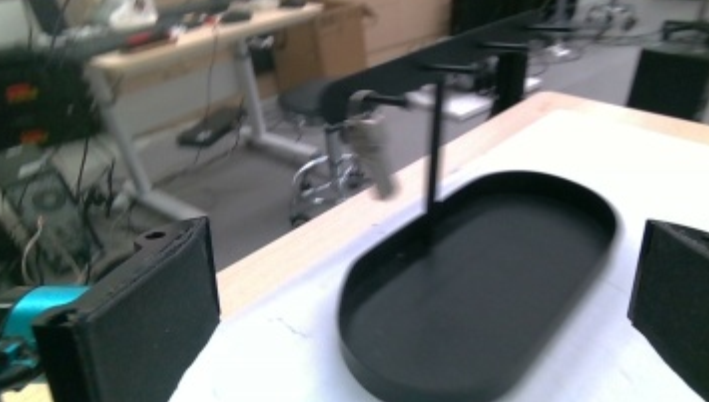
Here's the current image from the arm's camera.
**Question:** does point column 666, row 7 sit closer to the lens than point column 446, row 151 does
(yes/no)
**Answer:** no

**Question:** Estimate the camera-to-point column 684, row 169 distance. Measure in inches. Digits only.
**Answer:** 19.2

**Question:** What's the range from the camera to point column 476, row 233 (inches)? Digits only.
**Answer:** 16.7

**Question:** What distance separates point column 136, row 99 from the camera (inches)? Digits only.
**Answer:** 70.9

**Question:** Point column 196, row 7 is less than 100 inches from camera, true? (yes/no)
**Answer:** yes

